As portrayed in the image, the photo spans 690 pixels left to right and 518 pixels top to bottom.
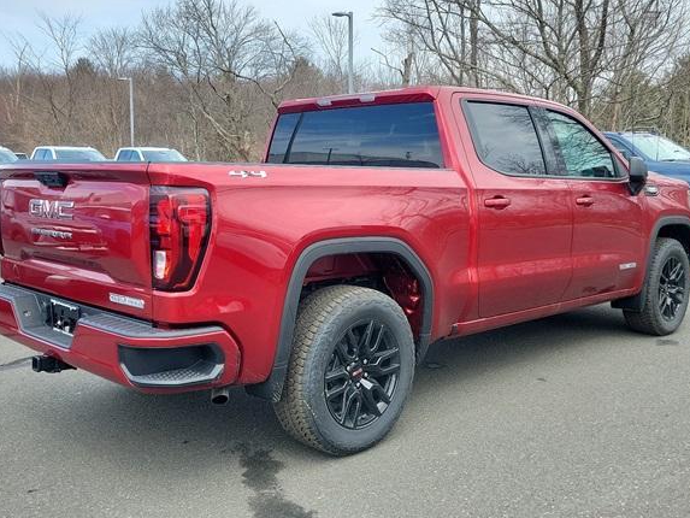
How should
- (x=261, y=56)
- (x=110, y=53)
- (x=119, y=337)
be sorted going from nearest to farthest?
(x=119, y=337), (x=261, y=56), (x=110, y=53)

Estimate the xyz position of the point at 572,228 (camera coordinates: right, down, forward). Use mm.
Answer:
(1533, -207, 4672)

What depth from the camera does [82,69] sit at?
4126cm

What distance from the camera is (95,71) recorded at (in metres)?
41.2

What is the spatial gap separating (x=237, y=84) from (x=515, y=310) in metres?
21.5

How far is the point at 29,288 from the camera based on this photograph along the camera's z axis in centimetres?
356

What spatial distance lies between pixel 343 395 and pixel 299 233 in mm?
876

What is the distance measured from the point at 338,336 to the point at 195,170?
1.06 m

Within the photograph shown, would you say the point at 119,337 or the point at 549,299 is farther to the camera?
the point at 549,299

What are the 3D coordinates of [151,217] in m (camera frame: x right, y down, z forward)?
(-0.78, -0.17, 2.79)

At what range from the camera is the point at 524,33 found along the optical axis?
16.6 meters

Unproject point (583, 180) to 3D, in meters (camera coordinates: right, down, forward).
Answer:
(1.66, -0.55, 4.84)

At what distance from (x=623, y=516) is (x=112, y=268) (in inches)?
93.8

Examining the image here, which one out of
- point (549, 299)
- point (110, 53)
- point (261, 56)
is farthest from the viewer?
point (110, 53)

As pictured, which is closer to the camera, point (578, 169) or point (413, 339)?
point (413, 339)

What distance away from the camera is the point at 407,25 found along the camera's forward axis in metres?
19.3

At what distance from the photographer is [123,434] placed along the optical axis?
3774 mm

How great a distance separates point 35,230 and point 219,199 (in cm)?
117

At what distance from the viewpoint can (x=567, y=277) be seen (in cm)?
469

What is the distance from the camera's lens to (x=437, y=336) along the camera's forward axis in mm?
3943

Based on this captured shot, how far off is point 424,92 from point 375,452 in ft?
6.79

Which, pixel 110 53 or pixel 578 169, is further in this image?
pixel 110 53

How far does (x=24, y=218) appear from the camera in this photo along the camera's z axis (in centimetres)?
349
